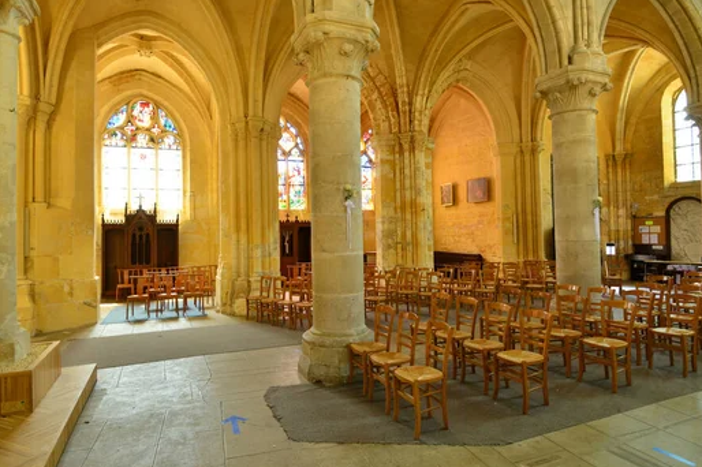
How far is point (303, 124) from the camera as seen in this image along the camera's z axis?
758 inches

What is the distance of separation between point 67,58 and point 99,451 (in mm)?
9073

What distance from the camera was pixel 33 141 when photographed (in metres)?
8.99

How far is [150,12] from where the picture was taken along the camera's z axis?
1051cm

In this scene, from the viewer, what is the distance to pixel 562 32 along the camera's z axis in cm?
805

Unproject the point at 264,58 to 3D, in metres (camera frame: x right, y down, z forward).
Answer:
(-2.06, -4.16, 10.62)

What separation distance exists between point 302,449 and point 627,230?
56.9ft

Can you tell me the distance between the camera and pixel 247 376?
5.56m

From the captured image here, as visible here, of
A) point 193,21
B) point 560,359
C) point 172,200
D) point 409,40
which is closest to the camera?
point 560,359

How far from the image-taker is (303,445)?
12.0 ft

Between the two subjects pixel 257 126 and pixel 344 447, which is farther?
pixel 257 126

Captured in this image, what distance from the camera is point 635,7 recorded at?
1088 centimetres

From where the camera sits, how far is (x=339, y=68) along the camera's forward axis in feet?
17.7

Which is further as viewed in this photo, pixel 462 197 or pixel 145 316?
pixel 462 197

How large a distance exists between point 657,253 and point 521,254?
16.0ft

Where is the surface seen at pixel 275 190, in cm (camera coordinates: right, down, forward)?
(-192, -109, 1140)

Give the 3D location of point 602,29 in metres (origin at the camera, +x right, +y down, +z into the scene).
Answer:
(4.56, -3.71, 8.40)

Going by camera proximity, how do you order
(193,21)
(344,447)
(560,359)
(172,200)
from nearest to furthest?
(344,447), (560,359), (193,21), (172,200)

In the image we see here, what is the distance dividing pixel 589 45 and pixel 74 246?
34.8 feet

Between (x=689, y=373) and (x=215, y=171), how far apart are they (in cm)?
1529

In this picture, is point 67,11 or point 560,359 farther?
point 67,11

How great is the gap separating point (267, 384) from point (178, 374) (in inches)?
48.8

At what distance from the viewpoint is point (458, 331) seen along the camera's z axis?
531 centimetres
